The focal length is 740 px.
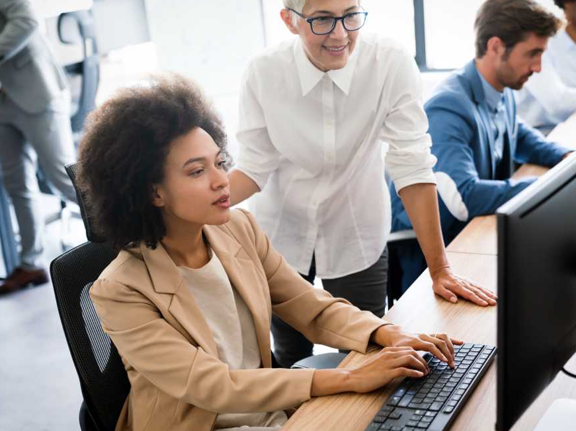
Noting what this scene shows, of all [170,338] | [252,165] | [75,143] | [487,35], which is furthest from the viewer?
[75,143]

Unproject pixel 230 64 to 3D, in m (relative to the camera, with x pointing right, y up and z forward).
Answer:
(-0.41, 1.08, 5.30)

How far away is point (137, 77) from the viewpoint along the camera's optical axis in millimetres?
1522

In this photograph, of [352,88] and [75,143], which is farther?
[75,143]

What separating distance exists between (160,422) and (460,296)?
71 cm

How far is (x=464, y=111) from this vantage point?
7.52ft

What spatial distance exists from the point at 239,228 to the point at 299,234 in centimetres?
45

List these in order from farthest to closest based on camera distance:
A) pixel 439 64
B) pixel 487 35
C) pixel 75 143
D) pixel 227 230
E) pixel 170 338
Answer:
pixel 439 64, pixel 75 143, pixel 487 35, pixel 227 230, pixel 170 338

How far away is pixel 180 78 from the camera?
1504 millimetres

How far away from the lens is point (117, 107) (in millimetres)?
1390

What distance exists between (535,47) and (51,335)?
7.75 feet

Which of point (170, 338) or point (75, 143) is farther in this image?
point (75, 143)

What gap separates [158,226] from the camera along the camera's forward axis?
142cm

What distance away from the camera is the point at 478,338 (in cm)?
145

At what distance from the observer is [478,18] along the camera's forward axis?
2.54m

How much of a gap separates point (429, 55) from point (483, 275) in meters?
3.61

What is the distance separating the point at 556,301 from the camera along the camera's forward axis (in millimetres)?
964

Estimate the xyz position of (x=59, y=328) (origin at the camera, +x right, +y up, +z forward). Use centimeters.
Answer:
(-105, -52, 343)

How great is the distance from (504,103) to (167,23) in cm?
279

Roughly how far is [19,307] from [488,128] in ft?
8.07

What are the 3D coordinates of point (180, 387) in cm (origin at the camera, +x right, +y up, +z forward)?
(-19, -30, 131)

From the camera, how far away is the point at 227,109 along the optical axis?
5424mm

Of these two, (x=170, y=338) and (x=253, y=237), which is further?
(x=253, y=237)
